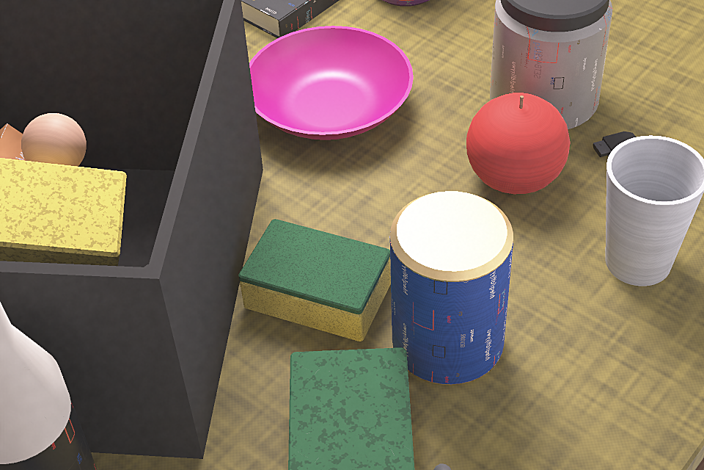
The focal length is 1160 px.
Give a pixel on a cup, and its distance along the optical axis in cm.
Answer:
(644,222), 74.6 cm

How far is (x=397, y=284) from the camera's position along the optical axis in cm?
70.5

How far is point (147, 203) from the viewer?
0.871 metres

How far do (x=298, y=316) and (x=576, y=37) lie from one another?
0.287 m

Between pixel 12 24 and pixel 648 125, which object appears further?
pixel 648 125

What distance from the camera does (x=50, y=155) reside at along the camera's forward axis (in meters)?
0.711

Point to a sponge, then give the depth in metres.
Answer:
(316, 279), 0.769 metres

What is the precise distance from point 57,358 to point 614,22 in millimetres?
587

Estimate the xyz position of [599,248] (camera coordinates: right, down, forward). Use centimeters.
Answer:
(17.7, 1.0, 82.6)

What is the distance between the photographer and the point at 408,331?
72.4cm

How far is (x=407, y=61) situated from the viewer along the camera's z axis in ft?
3.053

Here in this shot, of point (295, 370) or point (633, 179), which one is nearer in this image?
point (295, 370)

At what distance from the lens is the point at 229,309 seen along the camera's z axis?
78.3 centimetres

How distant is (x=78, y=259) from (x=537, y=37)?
0.375 meters

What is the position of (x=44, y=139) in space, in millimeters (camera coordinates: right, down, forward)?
(-189, -59, 709)

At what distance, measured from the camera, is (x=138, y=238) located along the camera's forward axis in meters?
0.846

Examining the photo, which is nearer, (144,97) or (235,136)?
(235,136)

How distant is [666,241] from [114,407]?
0.370 meters

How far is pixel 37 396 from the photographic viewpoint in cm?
57.3
